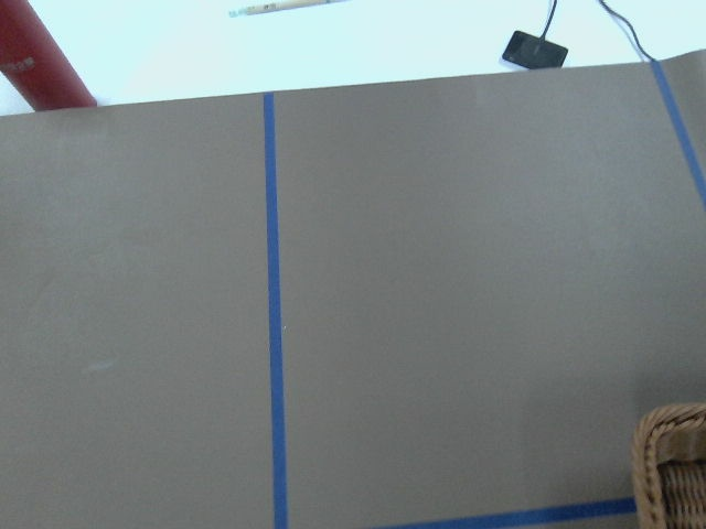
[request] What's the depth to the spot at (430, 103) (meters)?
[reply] ~0.505 m.
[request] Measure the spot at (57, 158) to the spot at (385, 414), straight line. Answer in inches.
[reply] ~15.1 in.
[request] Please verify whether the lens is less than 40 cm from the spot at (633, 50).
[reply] No.
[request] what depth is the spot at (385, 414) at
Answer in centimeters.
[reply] ~40.0 cm.
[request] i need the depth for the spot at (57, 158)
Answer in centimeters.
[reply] ~48.2 cm.
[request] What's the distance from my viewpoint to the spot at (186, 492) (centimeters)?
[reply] ~38.1 cm.
